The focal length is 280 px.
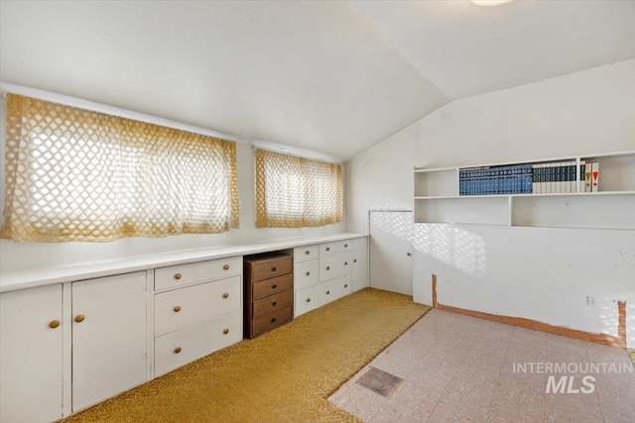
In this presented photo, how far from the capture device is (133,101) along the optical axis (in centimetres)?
208

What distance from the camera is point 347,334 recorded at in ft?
8.59

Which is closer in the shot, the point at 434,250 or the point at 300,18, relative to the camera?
the point at 300,18

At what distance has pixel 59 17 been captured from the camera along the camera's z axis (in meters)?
1.41

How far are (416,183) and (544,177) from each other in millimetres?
1275

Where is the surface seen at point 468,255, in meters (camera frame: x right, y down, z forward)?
(1.64, 0.47, 3.08)

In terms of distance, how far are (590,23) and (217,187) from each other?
10.4 ft

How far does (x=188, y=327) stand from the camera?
6.97 ft

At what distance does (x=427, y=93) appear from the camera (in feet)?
10.2

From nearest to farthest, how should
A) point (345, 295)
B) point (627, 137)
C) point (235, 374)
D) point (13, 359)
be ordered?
point (13, 359), point (235, 374), point (627, 137), point (345, 295)

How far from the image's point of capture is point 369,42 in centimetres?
212

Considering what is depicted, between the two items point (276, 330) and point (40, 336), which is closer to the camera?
point (40, 336)

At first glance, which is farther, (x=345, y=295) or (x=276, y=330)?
(x=345, y=295)

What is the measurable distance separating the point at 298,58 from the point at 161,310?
2.05m

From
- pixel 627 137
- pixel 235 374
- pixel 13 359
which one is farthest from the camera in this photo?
pixel 627 137

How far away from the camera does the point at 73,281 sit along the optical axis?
1625 mm

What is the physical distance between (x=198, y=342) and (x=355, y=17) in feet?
8.49

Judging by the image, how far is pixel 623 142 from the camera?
8.30ft

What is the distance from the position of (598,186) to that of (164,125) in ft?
12.8

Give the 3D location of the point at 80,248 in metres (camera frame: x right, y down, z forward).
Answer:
(-1.65, 0.26, 1.98)

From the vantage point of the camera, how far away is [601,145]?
2617 millimetres

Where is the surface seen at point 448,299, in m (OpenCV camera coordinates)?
(1.48, 0.99, 3.20)

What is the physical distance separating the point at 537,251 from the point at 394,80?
2.13 meters
